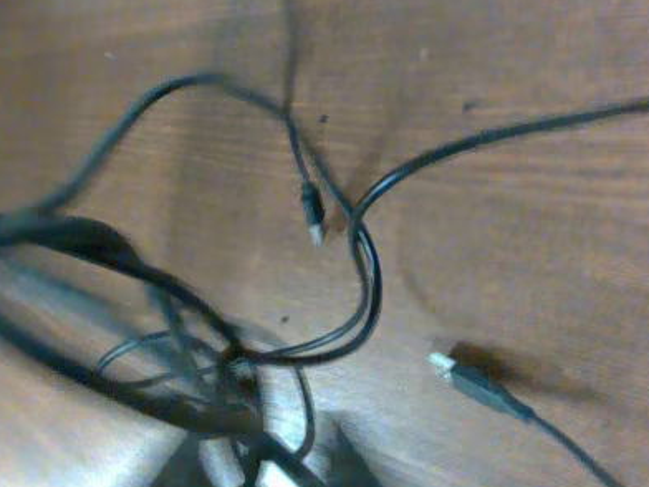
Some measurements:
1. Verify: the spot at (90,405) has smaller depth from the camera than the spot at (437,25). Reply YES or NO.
NO.
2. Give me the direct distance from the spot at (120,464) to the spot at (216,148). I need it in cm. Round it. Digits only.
26
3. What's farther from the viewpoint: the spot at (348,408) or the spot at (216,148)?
spot at (216,148)
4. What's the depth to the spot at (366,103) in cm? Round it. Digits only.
30
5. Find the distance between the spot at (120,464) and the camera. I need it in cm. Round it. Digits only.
41
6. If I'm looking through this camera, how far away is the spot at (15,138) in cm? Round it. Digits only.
56
